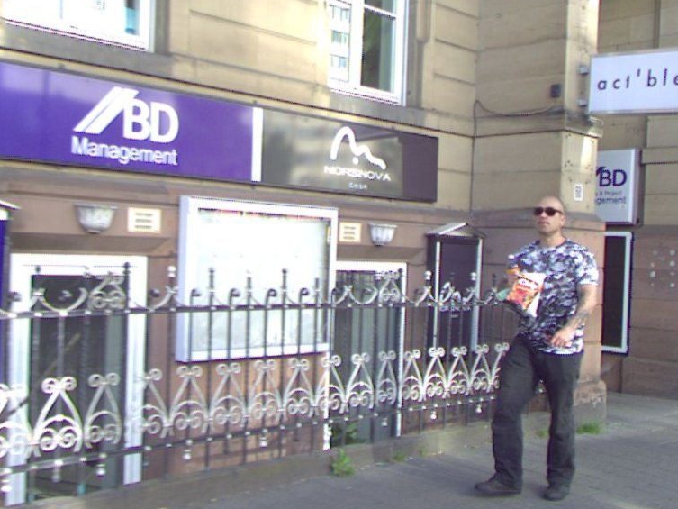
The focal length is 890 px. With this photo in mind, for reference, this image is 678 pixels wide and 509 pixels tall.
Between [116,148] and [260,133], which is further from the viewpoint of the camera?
[260,133]

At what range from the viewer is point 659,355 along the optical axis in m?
10.4

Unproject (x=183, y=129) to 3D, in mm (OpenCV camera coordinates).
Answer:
(-1057, -816, 5957)

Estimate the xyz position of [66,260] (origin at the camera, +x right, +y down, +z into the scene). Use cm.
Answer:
(-170, 4, 540)

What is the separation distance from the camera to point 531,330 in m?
5.59

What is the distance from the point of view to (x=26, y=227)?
5044 millimetres

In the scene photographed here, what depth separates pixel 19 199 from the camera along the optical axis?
5.06 meters

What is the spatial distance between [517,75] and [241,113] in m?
3.04

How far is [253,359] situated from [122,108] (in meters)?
1.98

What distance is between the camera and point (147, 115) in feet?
18.8

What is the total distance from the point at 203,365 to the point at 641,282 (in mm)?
6229

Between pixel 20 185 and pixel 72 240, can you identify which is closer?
pixel 20 185

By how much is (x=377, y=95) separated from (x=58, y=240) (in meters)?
3.53

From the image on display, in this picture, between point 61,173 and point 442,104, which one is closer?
point 61,173

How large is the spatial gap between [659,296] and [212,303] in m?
6.85

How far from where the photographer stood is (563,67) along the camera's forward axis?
8.01 metres

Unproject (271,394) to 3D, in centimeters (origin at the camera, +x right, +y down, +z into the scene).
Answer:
(-51, 98, 653)

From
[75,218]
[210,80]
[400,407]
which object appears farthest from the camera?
[400,407]

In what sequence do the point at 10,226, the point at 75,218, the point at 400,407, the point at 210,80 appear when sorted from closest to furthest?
the point at 10,226 → the point at 75,218 → the point at 210,80 → the point at 400,407

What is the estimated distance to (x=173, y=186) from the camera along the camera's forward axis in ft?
19.3

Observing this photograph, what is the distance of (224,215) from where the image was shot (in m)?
6.15

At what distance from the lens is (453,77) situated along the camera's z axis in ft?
27.1

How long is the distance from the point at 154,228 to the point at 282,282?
0.93m
